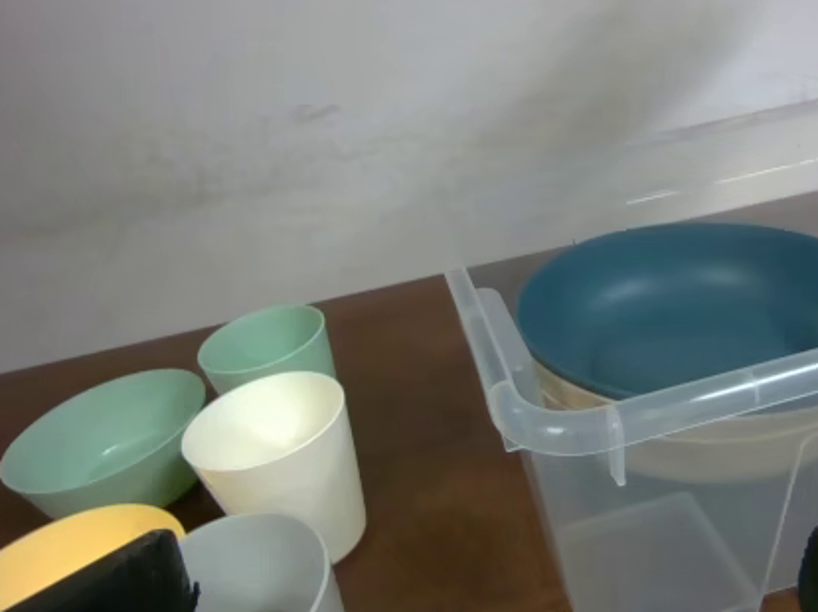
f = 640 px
Query: Fingertips to the green bowl @ (x=93, y=459), what's the distance?
A. 6.3 cm B. 12.1 cm C. 23.1 cm D. 44.1 cm
Result: D
Query: What is the fingertip distance to the blue bowl @ (x=664, y=305)?
A. 35.7 cm B. 18.4 cm C. 9.5 cm D. 4.9 cm
Result: A
Query: would 10 cm of forward travel leave the gripper short of the yellow bowl @ (x=54, y=551)
A. Yes B. No
Result: A
Query: How far to the left or right of where the gripper is pointing is the yellow bowl @ (x=54, y=551)?
A. right 22.0 cm B. left 22.0 cm
Result: B
